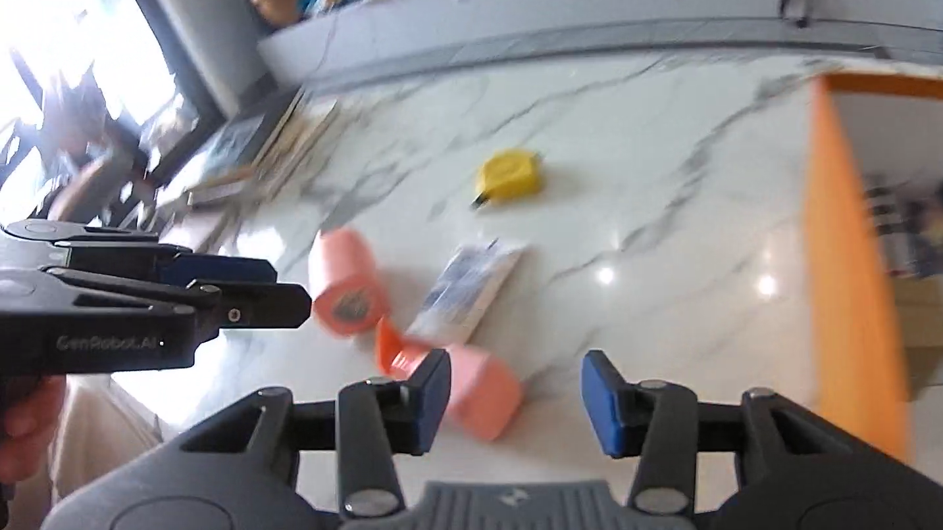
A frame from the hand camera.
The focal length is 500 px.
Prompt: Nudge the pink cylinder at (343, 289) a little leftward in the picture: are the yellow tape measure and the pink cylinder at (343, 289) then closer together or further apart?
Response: further apart

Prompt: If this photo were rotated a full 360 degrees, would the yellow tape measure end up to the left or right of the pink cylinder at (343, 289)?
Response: right

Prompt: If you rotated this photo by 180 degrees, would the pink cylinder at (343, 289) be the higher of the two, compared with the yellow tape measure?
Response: yes

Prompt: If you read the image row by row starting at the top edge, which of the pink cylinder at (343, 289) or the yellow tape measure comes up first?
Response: the yellow tape measure

